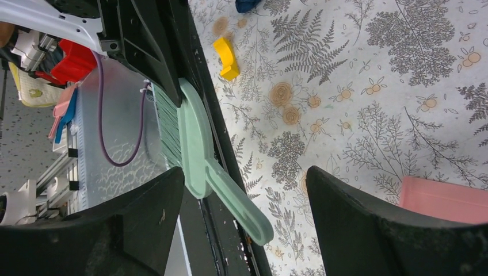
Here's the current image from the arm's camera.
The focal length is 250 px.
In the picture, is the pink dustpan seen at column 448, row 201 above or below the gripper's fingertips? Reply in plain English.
The pink dustpan seen at column 448, row 201 appears below the gripper's fingertips in the picture.

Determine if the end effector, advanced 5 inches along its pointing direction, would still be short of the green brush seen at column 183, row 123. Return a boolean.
false

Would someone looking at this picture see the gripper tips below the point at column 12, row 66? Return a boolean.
True.

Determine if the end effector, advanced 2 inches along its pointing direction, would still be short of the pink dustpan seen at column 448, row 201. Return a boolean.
false

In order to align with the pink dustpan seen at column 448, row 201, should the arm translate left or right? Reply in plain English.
From the hand's current position, the pink dustpan seen at column 448, row 201 is to the right.

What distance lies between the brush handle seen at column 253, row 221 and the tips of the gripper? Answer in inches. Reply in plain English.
Measured at the fingertips, my distance to the brush handle seen at column 253, row 221 is 1.3 inches.

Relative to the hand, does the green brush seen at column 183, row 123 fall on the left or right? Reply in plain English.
Relative to the gripper, the green brush seen at column 183, row 123 is on the left.

